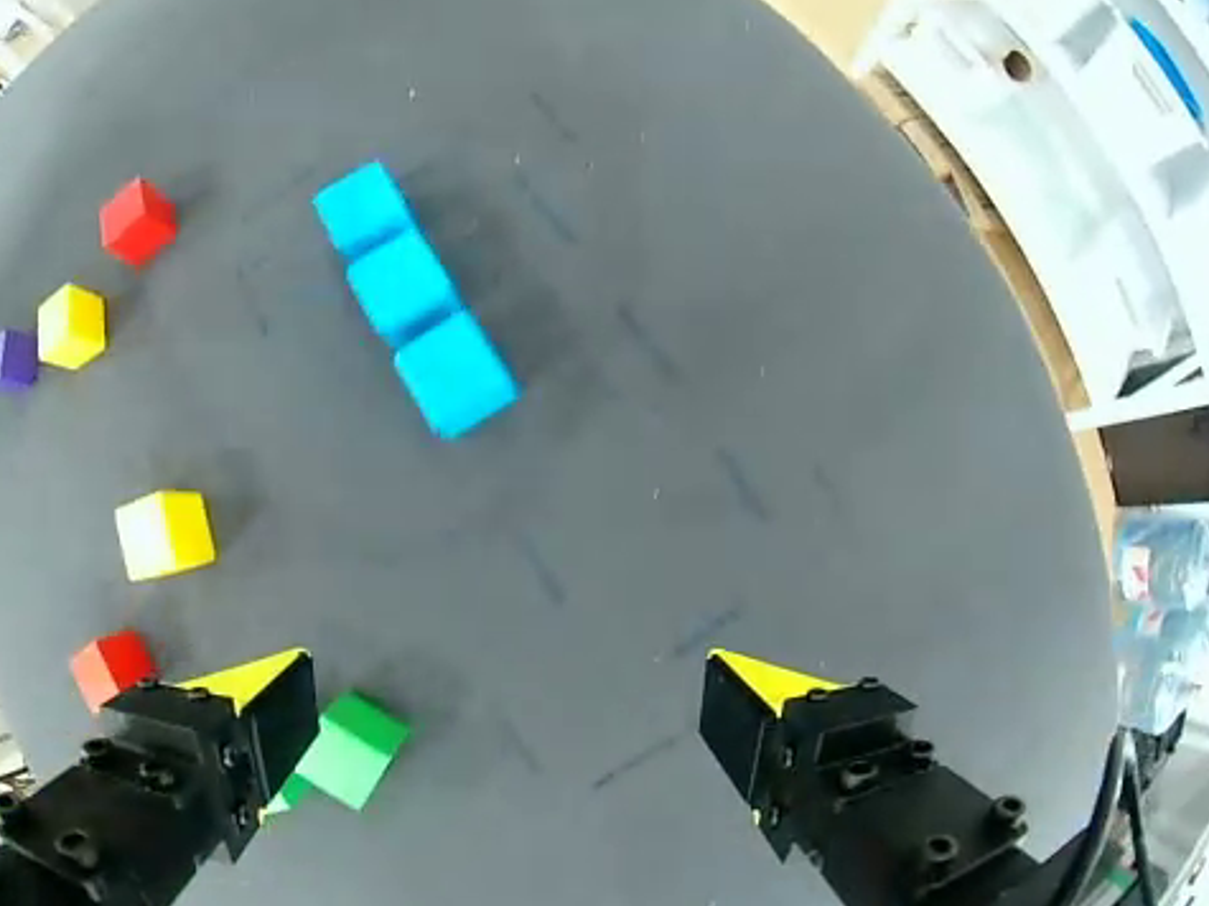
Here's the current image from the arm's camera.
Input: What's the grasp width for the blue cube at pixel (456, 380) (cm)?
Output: ~3.0 centimeters
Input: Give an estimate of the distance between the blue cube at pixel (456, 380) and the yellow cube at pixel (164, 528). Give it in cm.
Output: ~13.0 centimeters
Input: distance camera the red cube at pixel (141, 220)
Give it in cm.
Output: ~19.2 centimeters
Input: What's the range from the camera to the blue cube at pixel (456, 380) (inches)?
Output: ~6.9 inches
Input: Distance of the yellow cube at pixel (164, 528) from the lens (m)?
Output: ~0.175 meters
